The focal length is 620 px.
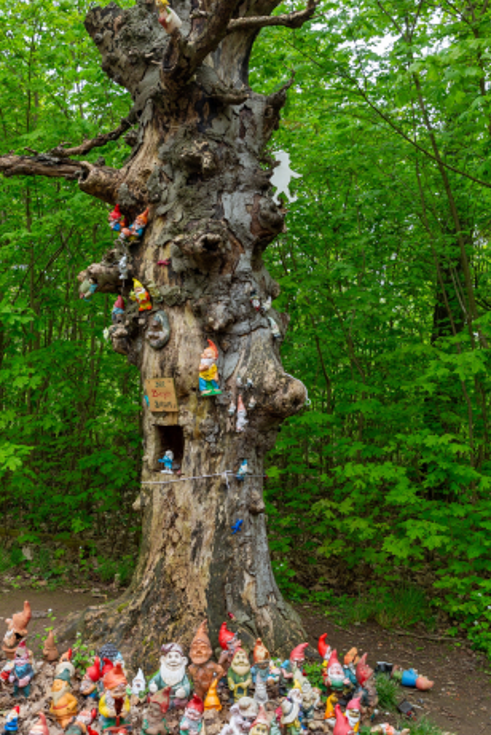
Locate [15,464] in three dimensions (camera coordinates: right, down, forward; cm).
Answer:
(-207, 87, 545)

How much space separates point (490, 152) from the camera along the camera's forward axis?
5272mm

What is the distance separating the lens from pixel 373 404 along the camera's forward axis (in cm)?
585

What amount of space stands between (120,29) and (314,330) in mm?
3401

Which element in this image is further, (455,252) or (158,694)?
(455,252)

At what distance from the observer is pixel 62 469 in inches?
306

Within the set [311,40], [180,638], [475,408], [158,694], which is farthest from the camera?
[475,408]

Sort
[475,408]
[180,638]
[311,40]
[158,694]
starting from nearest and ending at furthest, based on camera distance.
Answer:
[158,694] → [180,638] → [311,40] → [475,408]

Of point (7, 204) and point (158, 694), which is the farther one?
point (7, 204)

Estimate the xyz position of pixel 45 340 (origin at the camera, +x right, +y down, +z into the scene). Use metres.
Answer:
(-2.54, -0.35, 7.67)

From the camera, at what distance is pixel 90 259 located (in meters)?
7.29

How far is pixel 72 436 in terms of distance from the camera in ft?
24.4

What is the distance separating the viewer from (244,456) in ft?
14.1

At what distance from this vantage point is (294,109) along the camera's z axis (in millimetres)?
6635

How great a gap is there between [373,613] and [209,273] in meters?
3.55

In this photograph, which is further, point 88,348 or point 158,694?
point 88,348

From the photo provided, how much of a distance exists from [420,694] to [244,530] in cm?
162

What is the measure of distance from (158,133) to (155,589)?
131 inches

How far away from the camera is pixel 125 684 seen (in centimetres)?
335

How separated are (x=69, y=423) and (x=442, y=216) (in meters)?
4.83

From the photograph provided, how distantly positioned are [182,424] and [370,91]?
3.68 meters

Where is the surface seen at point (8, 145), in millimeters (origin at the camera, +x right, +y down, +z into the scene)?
(-2398, -2244, 6054)

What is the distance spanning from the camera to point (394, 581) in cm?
649
